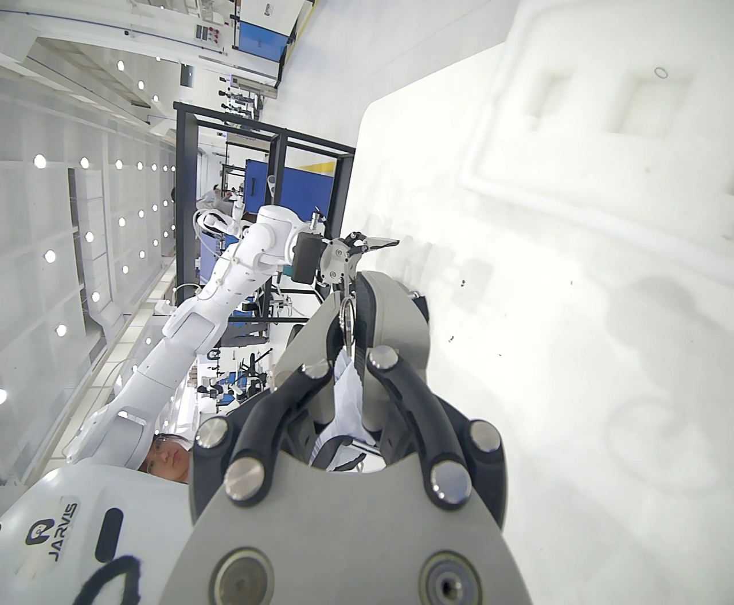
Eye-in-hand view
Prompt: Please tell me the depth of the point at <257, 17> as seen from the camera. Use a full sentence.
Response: The range from the camera to the point at <257, 17> is 360.9 centimeters.

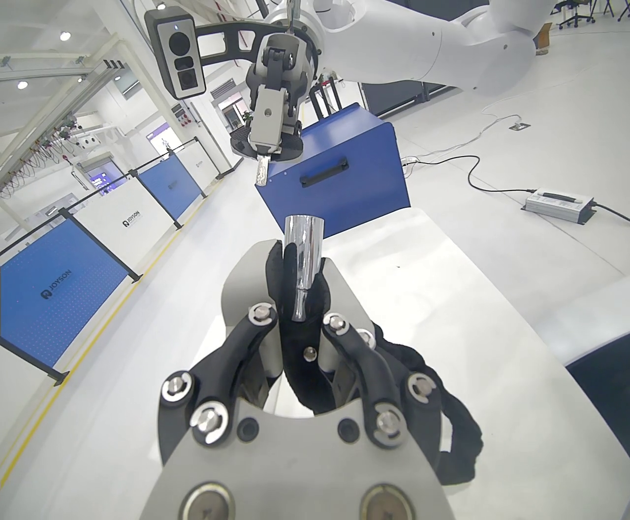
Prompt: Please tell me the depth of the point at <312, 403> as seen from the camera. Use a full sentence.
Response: The range from the camera to the point at <312, 403> is 10.9 centimeters.

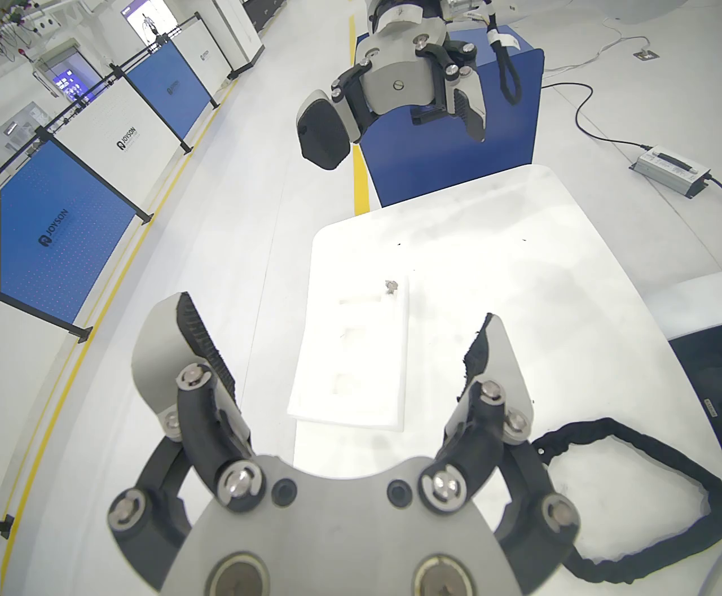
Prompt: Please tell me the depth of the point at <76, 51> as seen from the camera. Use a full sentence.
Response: The range from the camera to the point at <76, 51> is 286.8 centimeters.

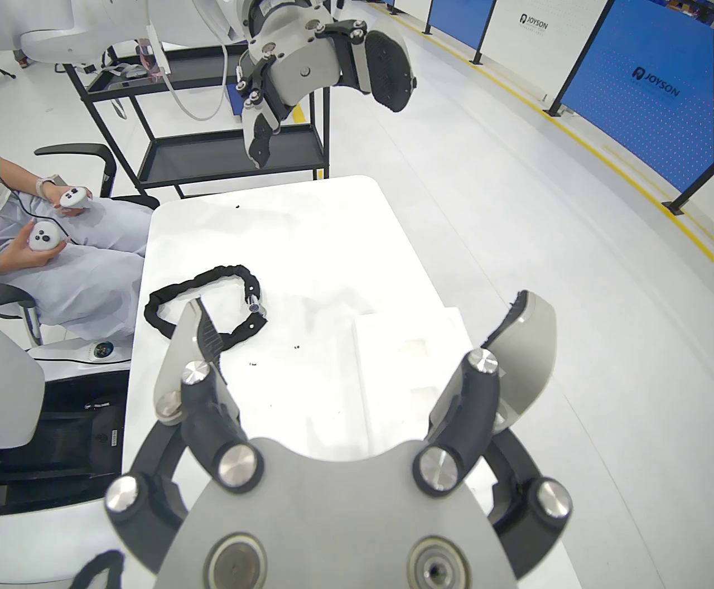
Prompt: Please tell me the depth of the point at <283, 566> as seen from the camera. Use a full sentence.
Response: The range from the camera to the point at <283, 566> is 4.4 centimeters.

